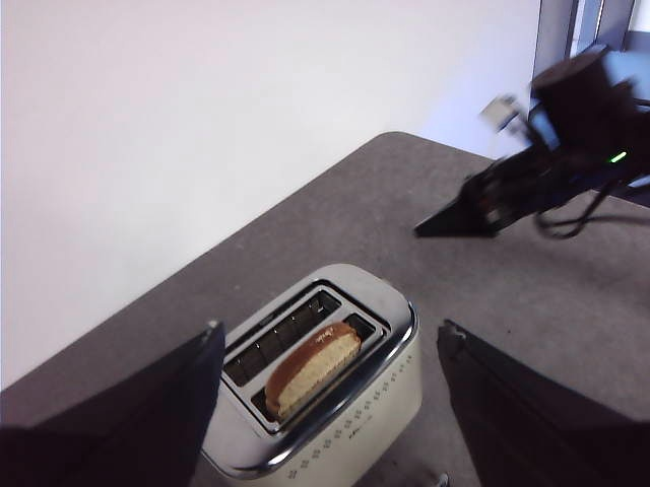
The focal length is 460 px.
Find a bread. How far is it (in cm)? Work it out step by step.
Pixel: (328, 350)
Opposite edges: (266, 405), (353, 328)
Apparent size = sqrt((353 - 266)^2 + (405 - 328)^2) = 116 px
Physical size: about 10.4 cm
Distance from the camera = focal length * physical size / apparent size = 460 * 10.4 / 116 = 41.2 cm
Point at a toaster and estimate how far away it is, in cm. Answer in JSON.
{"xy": [330, 440], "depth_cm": 43.2}
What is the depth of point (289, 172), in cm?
96.6
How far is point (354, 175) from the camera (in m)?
1.020
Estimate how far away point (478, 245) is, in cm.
80.2
